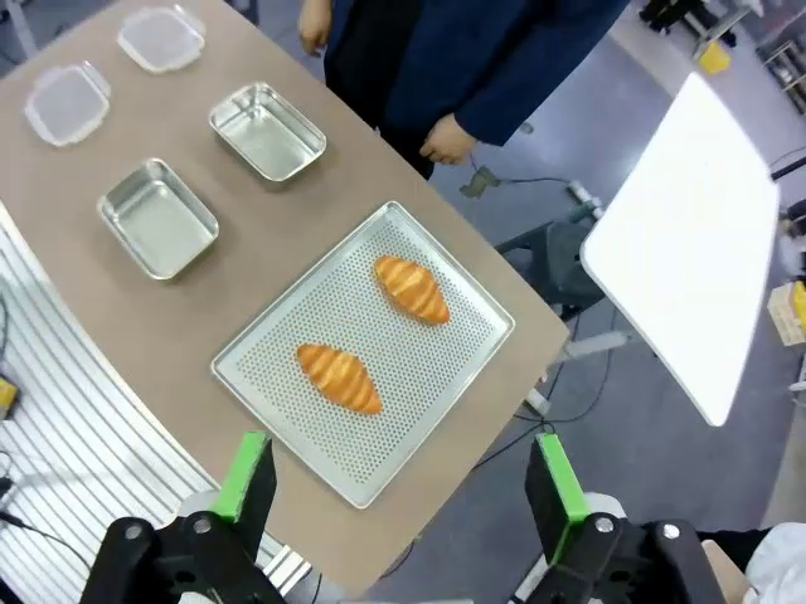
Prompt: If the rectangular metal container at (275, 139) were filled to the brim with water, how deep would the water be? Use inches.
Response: 2.0 inches.

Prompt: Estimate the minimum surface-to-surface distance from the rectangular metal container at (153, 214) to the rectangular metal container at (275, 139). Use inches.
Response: 4.2 inches.

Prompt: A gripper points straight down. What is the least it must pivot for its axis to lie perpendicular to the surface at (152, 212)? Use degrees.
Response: 0°.

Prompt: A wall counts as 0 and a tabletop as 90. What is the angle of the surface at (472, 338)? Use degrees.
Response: 89°.

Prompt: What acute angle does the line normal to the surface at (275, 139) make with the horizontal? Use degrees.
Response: 84°.

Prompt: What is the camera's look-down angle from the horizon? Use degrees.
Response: 67°.

